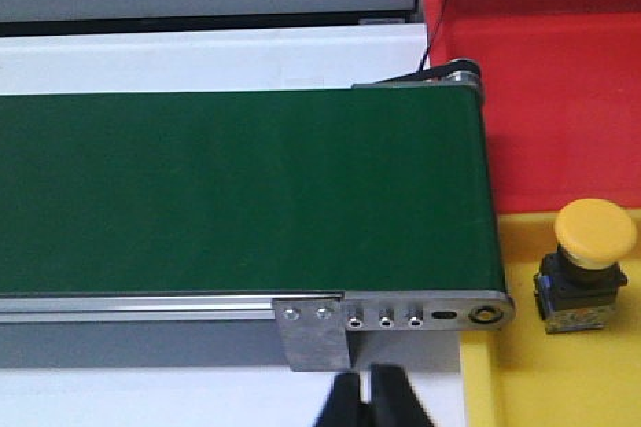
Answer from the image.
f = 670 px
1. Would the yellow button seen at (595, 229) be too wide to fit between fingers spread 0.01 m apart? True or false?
true
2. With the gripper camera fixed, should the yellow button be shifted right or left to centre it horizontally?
left
